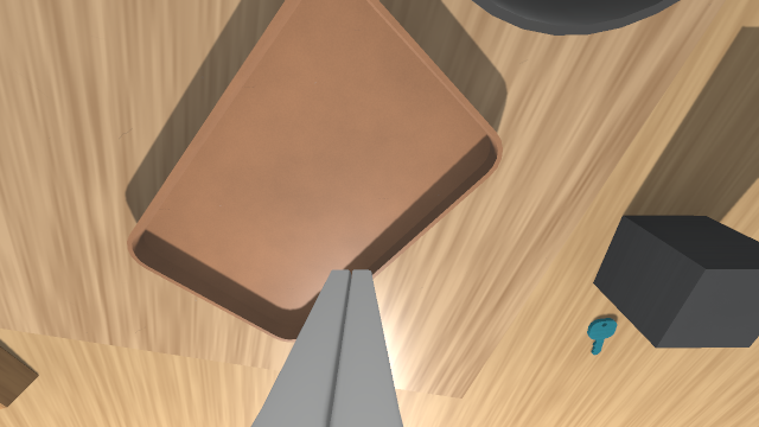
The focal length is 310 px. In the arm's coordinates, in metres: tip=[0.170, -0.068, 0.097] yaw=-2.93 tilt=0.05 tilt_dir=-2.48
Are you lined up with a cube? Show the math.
Cube: pixel (683, 280)
Where the gripper would land: (358, 190)
Offset right in the picture ≈ 0.170 m
Offset up in the picture ≈ -0.033 m
Picture right, in the arm's axes = (cos(yaw), sin(yaw)) = (cos(-2.93), sin(-2.93)) = (-0.978, -0.210)
Picture up, in the arm's axes = (-sin(yaw), cos(yaw)) = (0.210, -0.978)
Move = offset right · picture right + offset up · picture up = 0.170 · (-0.978, -0.210) + (-0.033) · (0.210, -0.978) = (-0.173, -0.003) m
Goal = tip + move = (0.170, -0.068) + (-0.173, -0.003) = (-0.003, -0.071) m
Distance to move = √((-0.173)² + (-0.003)²) = 0.173 m
Lined up (within 0.02 m)? 0.173 ≥ 0.02, so no
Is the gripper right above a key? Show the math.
Key: pixel (600, 332)
Where the gripper would land: (358, 190)
Offset right in the picture ≈ 0.189 m
Offset up in the picture ≈ -0.126 m
Picture right, in the arm's axes = (cos(yaw), sin(yaw)) = (cos(-2.93), sin(-2.93)) = (-0.978, -0.210)
Picture up, in the arm's axes = (-sin(yaw), cos(yaw)) = (0.210, -0.978)
Move = offset right · picture right + offset up · picture up = 0.189 · (-0.978, -0.210) + (-0.126) · (0.210, -0.978) = (-0.211, 0.084) m
Goal = tip + move = (0.170, -0.068) + (-0.211, 0.084) = (-0.041, 0.016) m
Distance to move = √((-0.211)² + 0.084²) = 0.227 m
Lined up (within 0.02 m)? 0.227 ≥ 0.02, so no
